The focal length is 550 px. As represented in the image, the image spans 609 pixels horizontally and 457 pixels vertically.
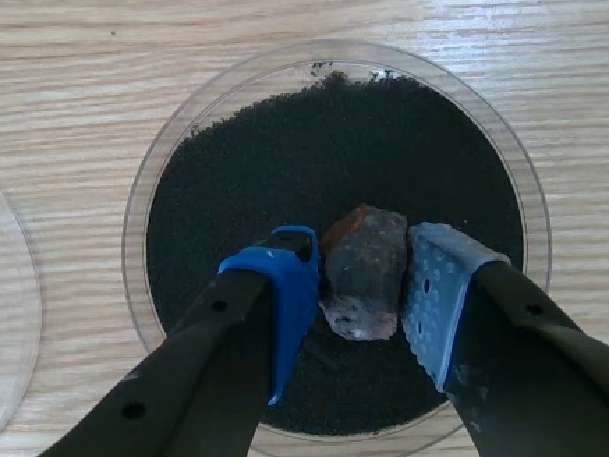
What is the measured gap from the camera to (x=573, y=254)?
0.128 meters

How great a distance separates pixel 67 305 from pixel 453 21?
4.46 inches

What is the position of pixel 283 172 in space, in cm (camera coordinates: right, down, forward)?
(-0.5, -1.3, 12.8)

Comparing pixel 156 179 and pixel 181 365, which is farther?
pixel 156 179

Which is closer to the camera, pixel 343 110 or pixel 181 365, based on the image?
pixel 181 365

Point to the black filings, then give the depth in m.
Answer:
(279,170), 0.128 m

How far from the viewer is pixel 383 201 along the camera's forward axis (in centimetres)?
12.6

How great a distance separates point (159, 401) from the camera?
0.256 feet

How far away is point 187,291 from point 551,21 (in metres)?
0.105

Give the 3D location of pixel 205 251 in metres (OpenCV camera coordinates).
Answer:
(-0.023, 0.005, 0.128)

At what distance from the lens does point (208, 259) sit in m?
0.128

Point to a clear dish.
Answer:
(137,233)

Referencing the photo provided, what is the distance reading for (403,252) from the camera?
0.452 ft

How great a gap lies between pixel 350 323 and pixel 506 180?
0.051 m

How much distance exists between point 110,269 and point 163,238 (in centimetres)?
1.5

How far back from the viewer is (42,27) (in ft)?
0.429

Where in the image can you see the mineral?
(365, 268)

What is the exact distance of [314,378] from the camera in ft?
0.415

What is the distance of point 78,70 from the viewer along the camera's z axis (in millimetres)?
131
